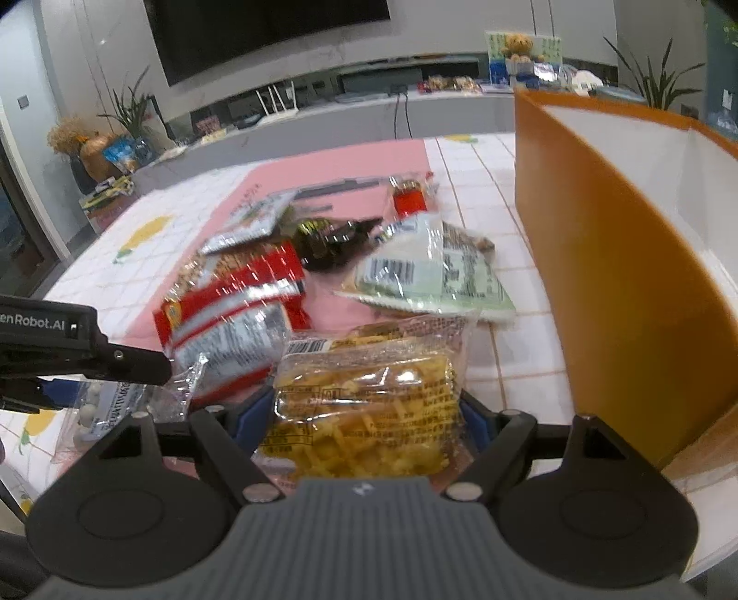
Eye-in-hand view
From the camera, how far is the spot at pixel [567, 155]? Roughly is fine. 15 centimeters
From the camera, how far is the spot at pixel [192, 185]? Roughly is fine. 57 centimeters
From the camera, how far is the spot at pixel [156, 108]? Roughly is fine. 149 centimeters
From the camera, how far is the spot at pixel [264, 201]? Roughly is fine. 32 centimeters
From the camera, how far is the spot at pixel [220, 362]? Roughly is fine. 20 centimeters
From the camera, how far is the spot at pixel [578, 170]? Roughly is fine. 14 centimeters
